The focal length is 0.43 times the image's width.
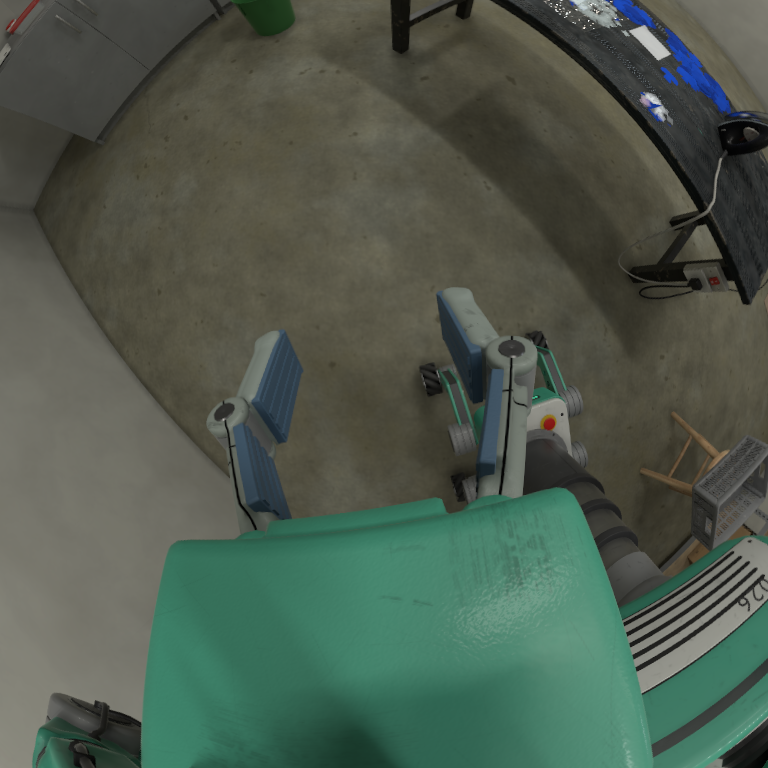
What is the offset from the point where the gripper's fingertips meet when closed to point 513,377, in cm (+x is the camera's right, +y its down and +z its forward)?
(4.0, 1.3, -4.5)

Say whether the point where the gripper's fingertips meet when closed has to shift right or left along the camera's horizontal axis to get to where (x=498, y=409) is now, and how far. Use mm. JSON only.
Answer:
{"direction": "right", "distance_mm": 34}

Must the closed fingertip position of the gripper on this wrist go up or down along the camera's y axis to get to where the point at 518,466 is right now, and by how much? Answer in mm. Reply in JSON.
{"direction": "down", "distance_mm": 33}

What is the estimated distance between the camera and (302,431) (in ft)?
4.040

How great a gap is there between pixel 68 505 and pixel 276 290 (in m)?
1.006

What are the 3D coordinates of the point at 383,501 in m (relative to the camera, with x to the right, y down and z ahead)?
(-0.002, 0.474, 1.285)

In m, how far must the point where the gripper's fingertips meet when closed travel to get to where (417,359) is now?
1.035

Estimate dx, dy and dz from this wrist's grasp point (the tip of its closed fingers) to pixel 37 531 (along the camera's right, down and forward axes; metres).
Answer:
(-0.908, 0.404, 0.339)

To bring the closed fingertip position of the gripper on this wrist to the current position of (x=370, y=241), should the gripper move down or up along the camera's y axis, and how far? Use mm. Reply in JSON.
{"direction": "up", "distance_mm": 473}

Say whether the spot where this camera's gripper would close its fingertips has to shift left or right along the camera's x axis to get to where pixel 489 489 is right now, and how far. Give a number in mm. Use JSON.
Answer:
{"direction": "right", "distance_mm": 30}

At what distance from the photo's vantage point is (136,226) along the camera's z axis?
1064 mm

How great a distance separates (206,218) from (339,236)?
55.6 centimetres

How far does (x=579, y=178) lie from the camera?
95.9cm

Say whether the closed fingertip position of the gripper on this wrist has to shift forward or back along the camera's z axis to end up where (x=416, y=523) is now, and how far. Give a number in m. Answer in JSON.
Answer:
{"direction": "back", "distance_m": 0.082}

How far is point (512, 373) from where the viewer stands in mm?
82

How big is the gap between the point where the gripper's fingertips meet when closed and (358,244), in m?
1.054

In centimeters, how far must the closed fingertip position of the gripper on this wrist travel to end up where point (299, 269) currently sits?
108.4

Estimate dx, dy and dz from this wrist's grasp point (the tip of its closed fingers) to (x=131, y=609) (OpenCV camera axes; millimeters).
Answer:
(-672, 621, 435)

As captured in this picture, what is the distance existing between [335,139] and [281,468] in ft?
4.240

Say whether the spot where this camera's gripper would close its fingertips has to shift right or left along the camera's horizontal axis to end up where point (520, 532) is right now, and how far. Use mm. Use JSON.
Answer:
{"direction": "right", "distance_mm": 25}
